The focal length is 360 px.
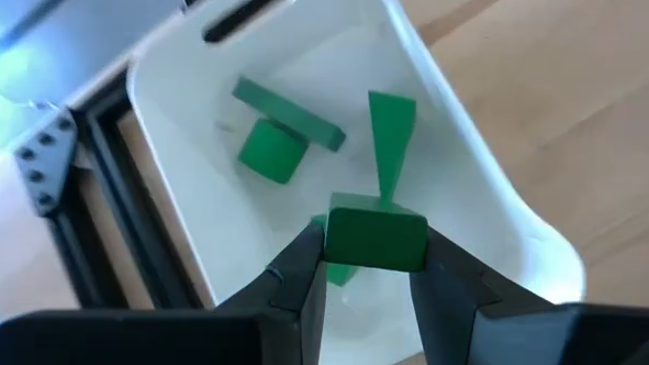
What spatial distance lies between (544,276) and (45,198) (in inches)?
13.29

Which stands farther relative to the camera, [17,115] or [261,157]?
[17,115]

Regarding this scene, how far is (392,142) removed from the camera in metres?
0.193

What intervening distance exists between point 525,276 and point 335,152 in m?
0.132

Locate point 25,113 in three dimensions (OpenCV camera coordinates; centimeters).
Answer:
(-25.2, -5.8, 30.4)

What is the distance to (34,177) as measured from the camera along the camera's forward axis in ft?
0.889

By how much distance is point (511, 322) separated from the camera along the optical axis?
5.6 centimetres

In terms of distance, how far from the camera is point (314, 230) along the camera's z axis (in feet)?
0.324

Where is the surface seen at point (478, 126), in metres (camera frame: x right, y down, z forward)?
(0.092, -0.033, 0.210)

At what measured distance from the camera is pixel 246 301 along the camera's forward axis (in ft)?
0.202

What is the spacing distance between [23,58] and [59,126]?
0.338 ft

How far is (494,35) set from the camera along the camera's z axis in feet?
0.693

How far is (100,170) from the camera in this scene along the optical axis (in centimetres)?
25.8

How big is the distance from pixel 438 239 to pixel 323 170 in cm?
14.2

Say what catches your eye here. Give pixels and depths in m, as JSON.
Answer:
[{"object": "green block", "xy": [376, 240], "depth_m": 0.087}, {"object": "white bin", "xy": [478, 203], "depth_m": 0.206}]

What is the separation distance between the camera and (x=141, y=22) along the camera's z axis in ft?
0.920

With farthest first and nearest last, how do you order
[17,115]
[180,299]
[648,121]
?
[17,115]
[180,299]
[648,121]

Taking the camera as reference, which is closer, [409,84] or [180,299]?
[409,84]
